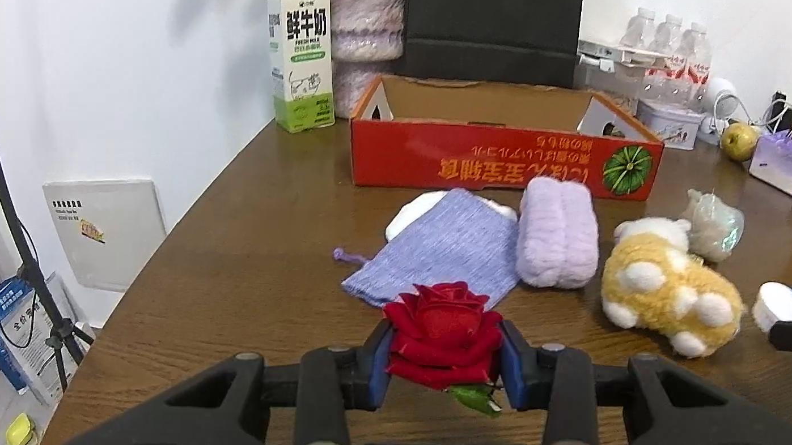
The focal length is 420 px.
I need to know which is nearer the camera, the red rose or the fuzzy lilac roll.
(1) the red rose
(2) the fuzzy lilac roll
1
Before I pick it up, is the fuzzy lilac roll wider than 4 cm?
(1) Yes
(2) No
1
